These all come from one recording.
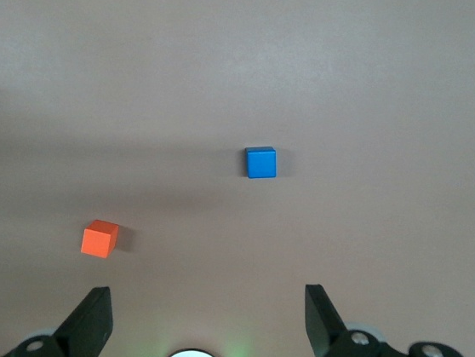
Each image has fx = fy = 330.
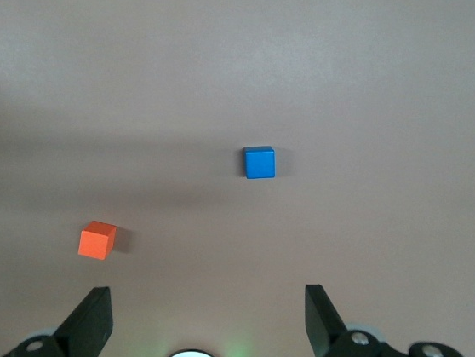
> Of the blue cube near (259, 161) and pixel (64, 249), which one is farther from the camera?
pixel (64, 249)
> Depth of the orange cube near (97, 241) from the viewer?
601 mm
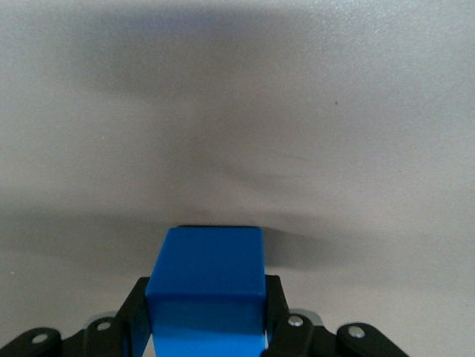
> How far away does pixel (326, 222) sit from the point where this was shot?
171 mm
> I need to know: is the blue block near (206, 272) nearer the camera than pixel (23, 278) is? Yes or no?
yes
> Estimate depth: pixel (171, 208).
174 mm
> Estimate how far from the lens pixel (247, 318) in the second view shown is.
703 mm
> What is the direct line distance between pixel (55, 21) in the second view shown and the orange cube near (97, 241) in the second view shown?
392 mm
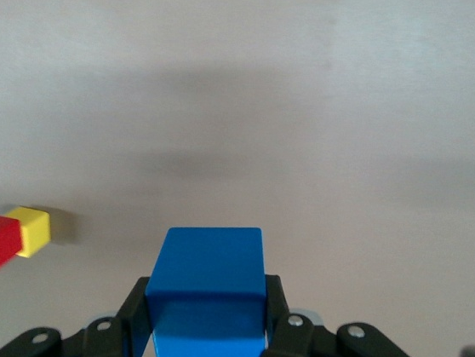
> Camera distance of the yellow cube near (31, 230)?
455 mm
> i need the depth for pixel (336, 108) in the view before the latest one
146 mm
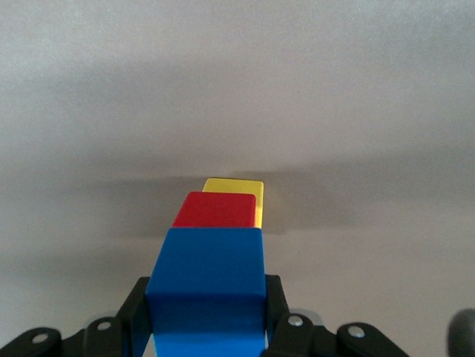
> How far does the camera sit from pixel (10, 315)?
387 mm
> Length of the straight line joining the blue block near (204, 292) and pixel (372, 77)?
201 mm
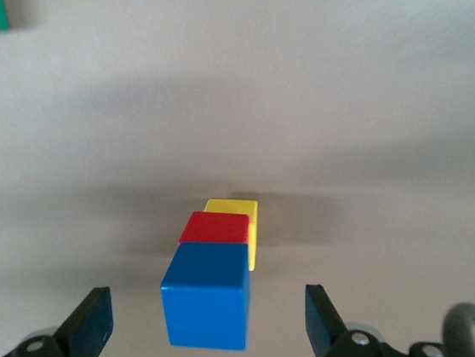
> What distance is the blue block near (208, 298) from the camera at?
193 mm
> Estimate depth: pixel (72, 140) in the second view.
601 mm
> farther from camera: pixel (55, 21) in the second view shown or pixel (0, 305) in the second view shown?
pixel (0, 305) in the second view shown
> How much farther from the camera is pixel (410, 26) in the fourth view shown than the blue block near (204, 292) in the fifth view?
214 mm
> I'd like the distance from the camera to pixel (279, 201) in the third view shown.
168 mm
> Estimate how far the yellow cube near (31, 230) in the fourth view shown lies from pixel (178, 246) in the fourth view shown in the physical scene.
395 mm
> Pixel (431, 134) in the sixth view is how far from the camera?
291 mm
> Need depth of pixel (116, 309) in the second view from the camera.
692 mm
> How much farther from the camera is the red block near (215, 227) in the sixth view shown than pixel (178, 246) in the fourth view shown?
99 mm
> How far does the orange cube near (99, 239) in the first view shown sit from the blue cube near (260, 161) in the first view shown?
331 mm
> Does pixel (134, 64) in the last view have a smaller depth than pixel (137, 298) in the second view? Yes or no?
yes
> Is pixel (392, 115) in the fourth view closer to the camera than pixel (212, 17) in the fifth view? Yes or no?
no
